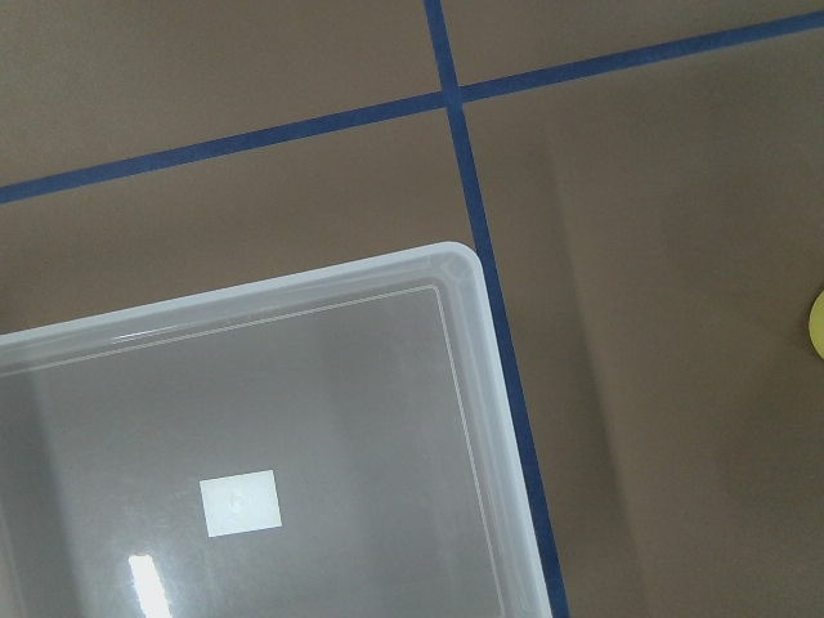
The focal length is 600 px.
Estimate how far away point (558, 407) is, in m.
0.36
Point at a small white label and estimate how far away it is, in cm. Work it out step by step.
Location: (241, 502)
Edge pixels: (203, 509), (277, 498)
Span in the image = √((277 - 203)² + (509 - 498)²) = 75 px
Actual span ≈ 4.5 cm
Distance from the camera = focal length · actual span / span in the image = 600 · 4.5 / 75 = 36.0 cm
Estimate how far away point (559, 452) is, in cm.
36.5
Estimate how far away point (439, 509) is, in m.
0.36
